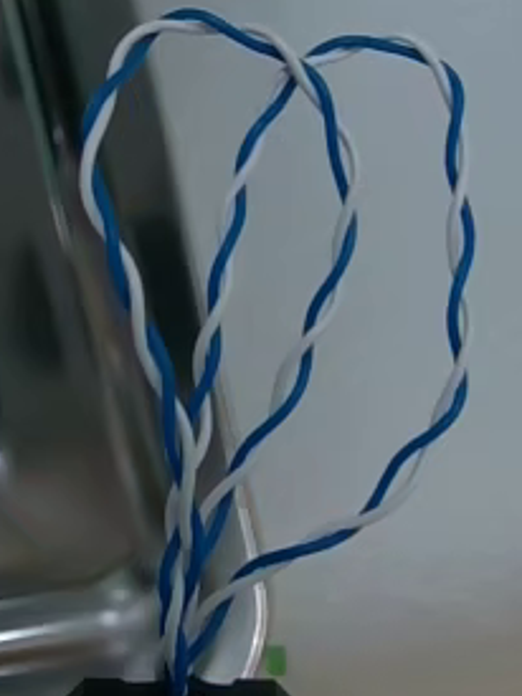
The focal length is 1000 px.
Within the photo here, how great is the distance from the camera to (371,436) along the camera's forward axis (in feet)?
0.775

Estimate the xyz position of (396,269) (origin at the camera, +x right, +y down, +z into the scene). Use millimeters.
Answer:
(30, -18, 227)

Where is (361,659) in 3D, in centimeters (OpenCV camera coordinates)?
(2.3, 7.3, 25.0)

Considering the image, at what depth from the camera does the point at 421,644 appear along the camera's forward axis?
9.83 inches

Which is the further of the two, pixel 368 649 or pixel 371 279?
pixel 368 649

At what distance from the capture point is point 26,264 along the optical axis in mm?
222

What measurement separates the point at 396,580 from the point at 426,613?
11mm

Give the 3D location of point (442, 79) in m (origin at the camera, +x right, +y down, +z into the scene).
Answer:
(0.039, -0.058, 0.215)

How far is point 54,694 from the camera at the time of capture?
0.232 metres

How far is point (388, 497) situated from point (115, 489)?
0.063 metres

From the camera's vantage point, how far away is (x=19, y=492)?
236 millimetres

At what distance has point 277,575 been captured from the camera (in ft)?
0.800

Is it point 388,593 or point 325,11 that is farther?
point 388,593

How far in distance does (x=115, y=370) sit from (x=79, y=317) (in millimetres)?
15

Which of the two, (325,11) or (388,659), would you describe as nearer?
(325,11)

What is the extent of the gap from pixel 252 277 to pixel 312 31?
2.20 inches

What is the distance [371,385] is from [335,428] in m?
0.013

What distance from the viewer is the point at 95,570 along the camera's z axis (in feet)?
0.791

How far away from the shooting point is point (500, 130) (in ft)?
0.720

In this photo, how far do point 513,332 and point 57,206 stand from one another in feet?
0.349

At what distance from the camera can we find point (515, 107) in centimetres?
21.9
